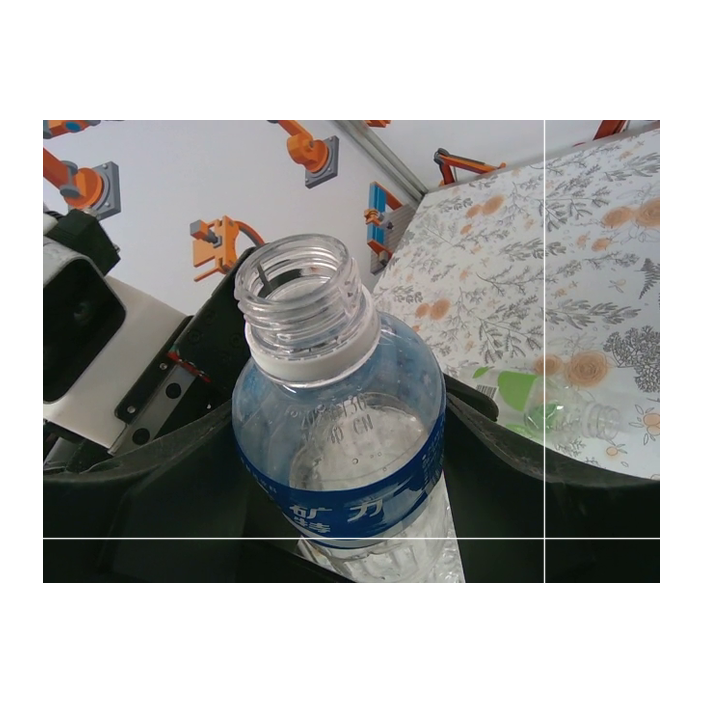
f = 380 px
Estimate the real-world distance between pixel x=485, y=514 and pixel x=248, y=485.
7.8 cm
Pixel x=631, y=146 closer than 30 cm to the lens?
no
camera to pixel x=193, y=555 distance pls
8.6 cm
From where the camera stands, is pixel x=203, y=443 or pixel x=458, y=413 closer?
pixel x=203, y=443
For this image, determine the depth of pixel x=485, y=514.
9.3 cm
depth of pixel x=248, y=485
13.0 cm
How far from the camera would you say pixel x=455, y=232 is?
68.4 cm
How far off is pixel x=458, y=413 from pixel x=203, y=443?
7.4 cm
